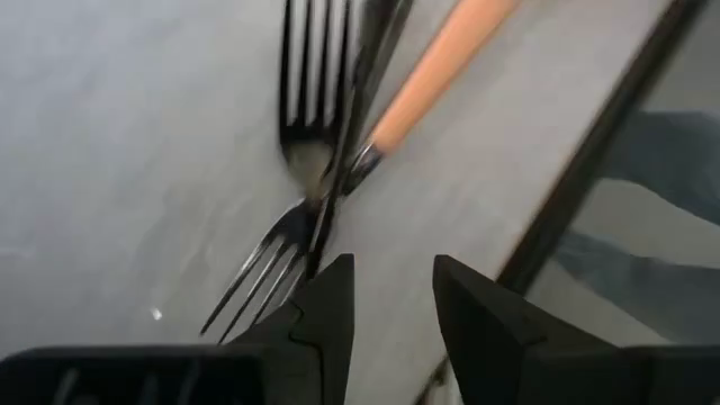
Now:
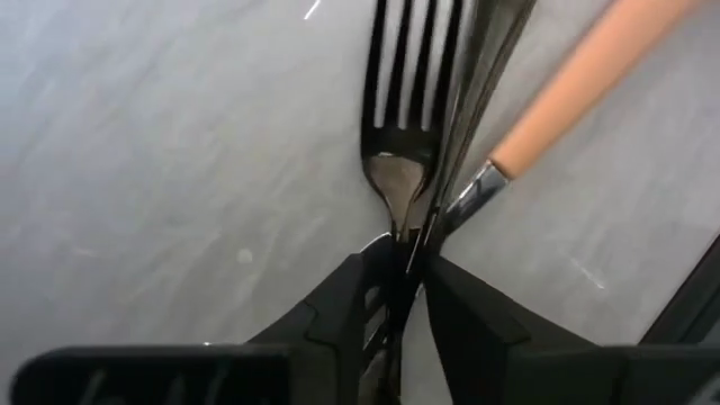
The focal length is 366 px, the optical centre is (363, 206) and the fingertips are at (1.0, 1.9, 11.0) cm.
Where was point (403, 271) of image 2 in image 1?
[312, 230]
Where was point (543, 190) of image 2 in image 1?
[415, 160]
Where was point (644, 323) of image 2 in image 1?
[501, 256]
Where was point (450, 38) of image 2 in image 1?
[344, 39]
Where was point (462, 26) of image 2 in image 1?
[352, 27]
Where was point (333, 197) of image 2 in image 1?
[256, 177]
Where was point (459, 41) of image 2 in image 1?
[350, 40]
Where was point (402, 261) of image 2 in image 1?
[313, 223]
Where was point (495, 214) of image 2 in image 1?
[379, 182]
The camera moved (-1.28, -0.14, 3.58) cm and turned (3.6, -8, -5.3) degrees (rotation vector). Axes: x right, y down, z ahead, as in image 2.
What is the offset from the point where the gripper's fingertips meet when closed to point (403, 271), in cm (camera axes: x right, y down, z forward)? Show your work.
In image 1: (312, 230)
Lens distortion: small
With the camera's turn undone = (312, 230) rotated by (-3.6, 8, 5.3) degrees = (360, 250)
Disparity in x = 360 - 403 = -43 px
Pixels from centre = 360 - 363 = -3 px
Depth = (focal length · move right - pixels from centre · move ahead) / disparity = (366 · (-1.28) - (-3) · 3.58) / (-43) = (-468.48 - (-10.74)) / (-43) = -457.74 / (-43) = 10.6 cm
Right of the camera = (x - centre x) · depth / focal length = (403 - 363) · 10.6 / 366 = 1.2 cm
Down from the camera = (y - centre y) · depth / focal length = (271 - 206) · 10.6 / 366 = 1.9 cm
Offset = (right, down, depth) - fingertips = (1.2, 1.9, 10.6) - (1.0, 1.9, 11.0) = (0.2, 0.0, -0.4) cm
Between the fingers? yes
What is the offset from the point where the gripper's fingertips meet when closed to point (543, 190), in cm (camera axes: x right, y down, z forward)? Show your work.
In image 1: (415, 160)
Lens distortion: small
With the camera's turn undone = (415, 160) rotated by (-3.6, 8, 5.3) degrees = (471, 190)
Disparity in x = 471 - 543 = -72 px
Pixels from centre = 471 - 363 = 108 px
Depth = (focal length · move right - pixels from centre · move ahead) / disparity = (366 · (-1.28) - 108 · 3.58) / (-72) = (-468.48 - 386.64) / (-72) = -855.12 / (-72) = 11.9 cm
Right of the camera = (x - centre x) · depth / focal length = (543 - 363) · 11.9 / 366 = 5.9 cm
Down from the camera = (y - centre y) · depth / focal length = (190 - 206) · 11.9 / 366 = -0.5 cm
Offset = (right, down, depth) - fingertips = (5.9, -0.5, 11.9) - (1.0, 1.9, 11.0) = (4.9, -2.4, 0.9) cm
Between the fingers? no
